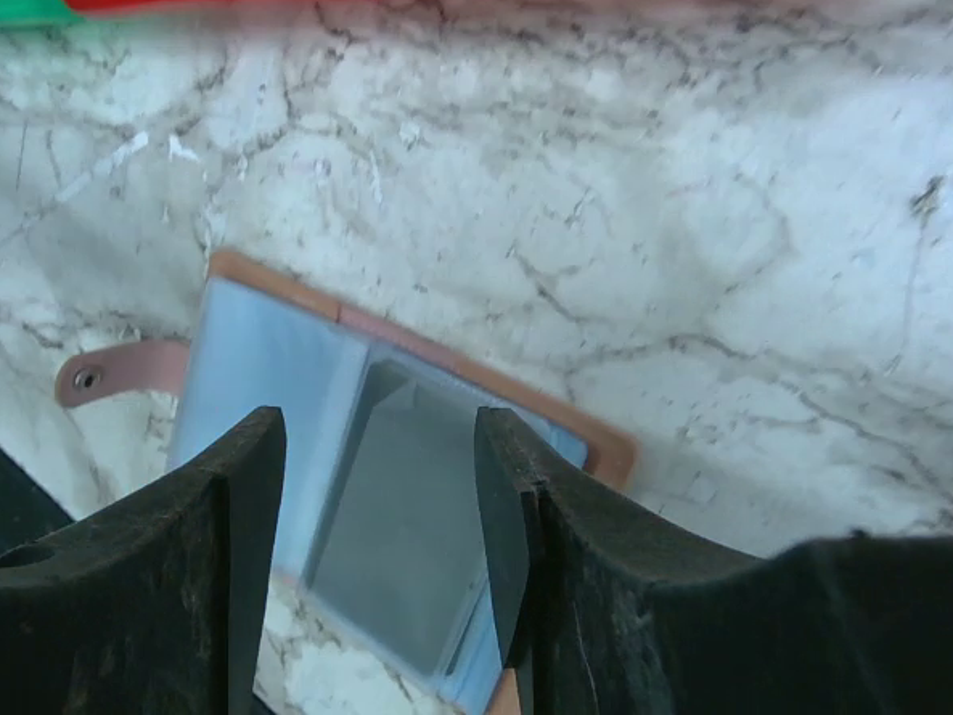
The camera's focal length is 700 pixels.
(1) With a tolerance of 2 inches, is the gripper pointed at the grey card at (400, 508)?
a. Yes
b. No
Solution: b
